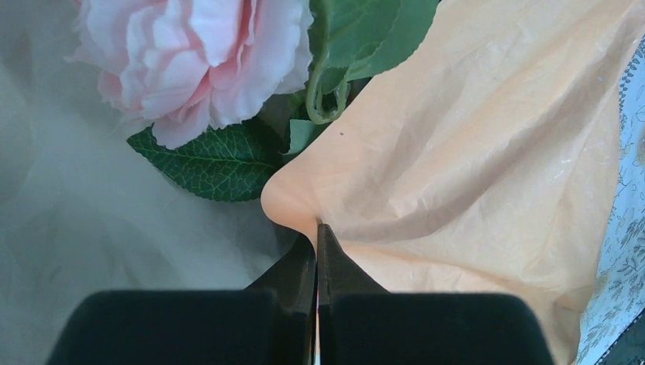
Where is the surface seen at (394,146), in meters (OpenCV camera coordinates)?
(0.034, -0.017, 0.157)

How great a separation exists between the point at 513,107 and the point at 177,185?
0.185m

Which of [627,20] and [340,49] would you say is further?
[627,20]

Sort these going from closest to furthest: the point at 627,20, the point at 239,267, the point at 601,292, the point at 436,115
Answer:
1. the point at 239,267
2. the point at 436,115
3. the point at 627,20
4. the point at 601,292

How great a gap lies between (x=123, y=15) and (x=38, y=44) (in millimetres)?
43

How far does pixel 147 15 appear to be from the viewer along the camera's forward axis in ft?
0.250

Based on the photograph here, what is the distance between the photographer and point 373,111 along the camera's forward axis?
147 mm

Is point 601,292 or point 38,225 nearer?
point 38,225

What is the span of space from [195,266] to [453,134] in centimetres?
14.0

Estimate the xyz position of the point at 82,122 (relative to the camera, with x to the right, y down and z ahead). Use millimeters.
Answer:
(-76, -19, 106)

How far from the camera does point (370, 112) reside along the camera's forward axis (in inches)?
5.76

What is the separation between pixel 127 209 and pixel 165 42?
66mm

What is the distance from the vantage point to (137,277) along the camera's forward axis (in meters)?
0.124

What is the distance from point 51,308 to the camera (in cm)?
11.3

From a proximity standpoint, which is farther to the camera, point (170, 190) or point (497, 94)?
point (497, 94)

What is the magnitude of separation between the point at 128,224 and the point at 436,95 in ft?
0.475

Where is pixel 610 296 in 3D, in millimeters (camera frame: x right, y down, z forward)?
(299, 118, 338)

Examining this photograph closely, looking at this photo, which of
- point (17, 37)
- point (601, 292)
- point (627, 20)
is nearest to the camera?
point (17, 37)

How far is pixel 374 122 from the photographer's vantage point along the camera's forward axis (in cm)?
14.8

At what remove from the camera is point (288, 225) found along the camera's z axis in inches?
5.39

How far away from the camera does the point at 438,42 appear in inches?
6.14

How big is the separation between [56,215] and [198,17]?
0.082 meters

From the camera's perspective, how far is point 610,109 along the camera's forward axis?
246 mm
